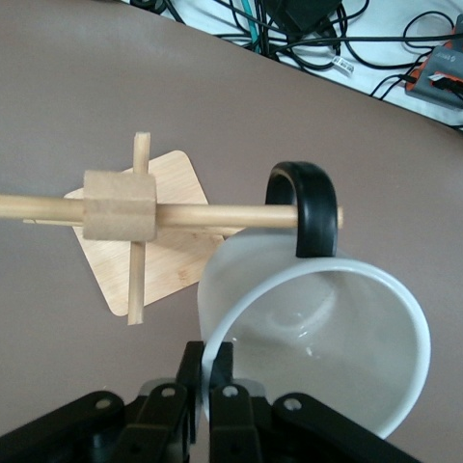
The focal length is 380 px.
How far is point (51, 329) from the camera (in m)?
0.45
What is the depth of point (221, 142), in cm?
48.3
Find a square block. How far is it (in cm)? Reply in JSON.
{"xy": [120, 204], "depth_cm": 13.5}
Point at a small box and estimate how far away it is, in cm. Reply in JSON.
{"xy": [460, 68], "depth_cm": 50.3}
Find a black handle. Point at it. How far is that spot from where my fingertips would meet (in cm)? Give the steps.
Where the fingertips would meet: pixel (208, 376), depth ≈ 16.4 cm
Black handle: pixel (304, 207), depth ≈ 14.0 cm
Forward = object depth - fingertip depth = 14.0 - 16.4 = -2.4 cm
Right of the fingertips ≈ 3.8 cm
Down from the fingertips ≈ -7.3 cm
Straight-line distance = √(forward² + right² + down²) = √((-2.4)² + 3.8² + (-7.3)²) = 8.6 cm
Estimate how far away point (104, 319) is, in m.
0.46
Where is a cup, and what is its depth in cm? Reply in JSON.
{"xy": [325, 328], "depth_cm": 20.3}
